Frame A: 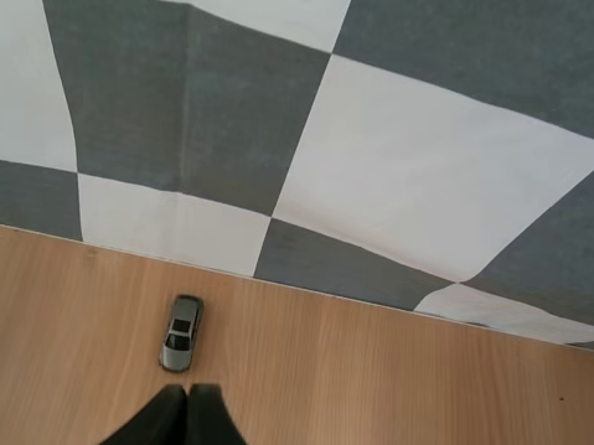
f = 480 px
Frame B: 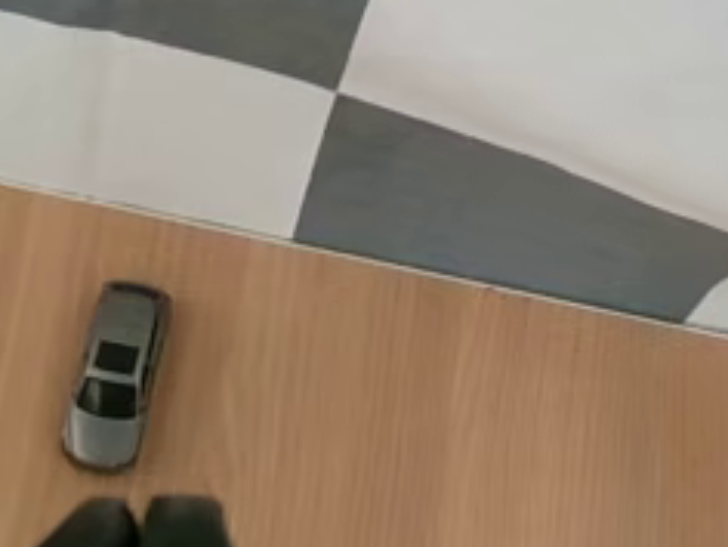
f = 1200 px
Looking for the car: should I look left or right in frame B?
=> Left
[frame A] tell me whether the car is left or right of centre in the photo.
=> Left
